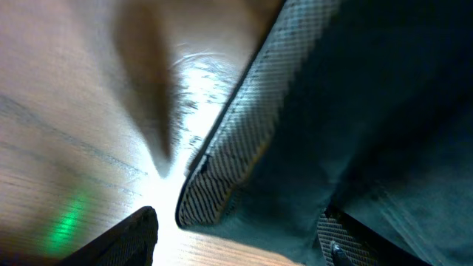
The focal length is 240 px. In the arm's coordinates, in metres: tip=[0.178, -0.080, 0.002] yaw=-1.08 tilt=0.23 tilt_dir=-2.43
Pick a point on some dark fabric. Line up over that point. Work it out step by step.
Dark fabric: at (375, 130)
Where the gripper would land: (234, 190)
Error right in the picture ≈ 0.051 m
Error up in the picture ≈ 0.033 m
Picture right, in the arm's axes = (cos(yaw), sin(yaw)) = (cos(-1.08), sin(-1.08)) = (0.471, -0.882)
Picture up, in the arm's axes = (-sin(yaw), cos(yaw)) = (0.882, 0.471)
Move = error right · picture right + error up · picture up = 0.051 · (0.471, -0.882) + 0.033 · (0.882, 0.471) = (0.053, -0.029) m
Target = tip + move = (0.178, -0.080) + (0.053, -0.029) = (0.231, -0.109) m
Distance to move = √(0.053² + (-0.029)²) = 0.060 m
Lined up to begin with (within 0.02 m)? 0.060 ≥ 0.02, so no
